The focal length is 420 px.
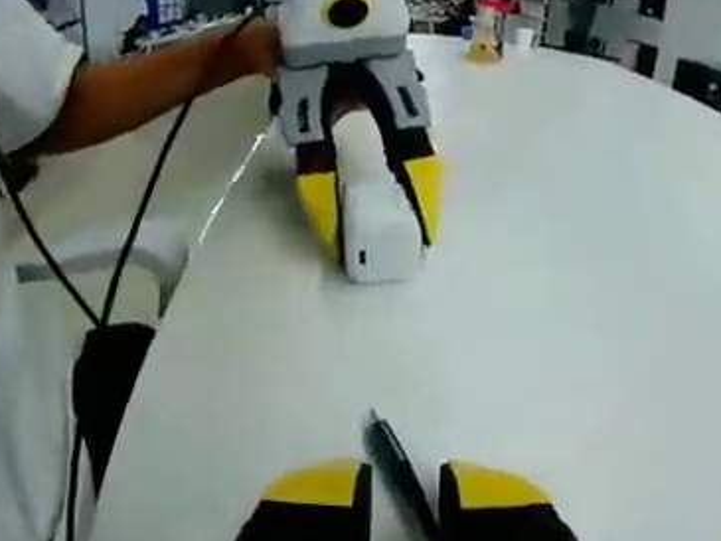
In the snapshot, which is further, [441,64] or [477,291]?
[441,64]

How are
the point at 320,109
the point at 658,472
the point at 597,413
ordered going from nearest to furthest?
1. the point at 658,472
2. the point at 597,413
3. the point at 320,109

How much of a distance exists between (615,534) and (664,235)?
24.7 cm

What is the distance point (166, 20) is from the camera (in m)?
5.124

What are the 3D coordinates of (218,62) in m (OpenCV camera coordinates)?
(-0.119, -0.169, 0.297)

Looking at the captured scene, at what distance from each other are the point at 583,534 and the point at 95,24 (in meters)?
6.138

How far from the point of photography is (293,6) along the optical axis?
211 mm

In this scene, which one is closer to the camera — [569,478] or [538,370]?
[569,478]

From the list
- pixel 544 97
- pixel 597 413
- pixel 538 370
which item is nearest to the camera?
pixel 597 413

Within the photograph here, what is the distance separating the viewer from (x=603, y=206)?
0.293 meters

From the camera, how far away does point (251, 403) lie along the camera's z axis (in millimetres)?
159

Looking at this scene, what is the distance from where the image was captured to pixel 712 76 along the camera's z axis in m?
1.768

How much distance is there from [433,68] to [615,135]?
0.461 m

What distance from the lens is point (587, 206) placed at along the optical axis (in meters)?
0.291

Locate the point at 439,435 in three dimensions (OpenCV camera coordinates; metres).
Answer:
(0.029, 0.061, 0.145)

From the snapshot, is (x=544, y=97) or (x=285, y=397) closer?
(x=285, y=397)

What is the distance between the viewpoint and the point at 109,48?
428.2 centimetres

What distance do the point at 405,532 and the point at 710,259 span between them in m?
0.291

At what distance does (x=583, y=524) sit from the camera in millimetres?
108

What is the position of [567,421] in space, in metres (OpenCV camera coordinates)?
(0.082, 0.061, 0.144)

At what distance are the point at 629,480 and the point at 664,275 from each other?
0.159m

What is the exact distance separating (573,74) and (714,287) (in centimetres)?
96.0

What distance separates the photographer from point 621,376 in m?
0.159
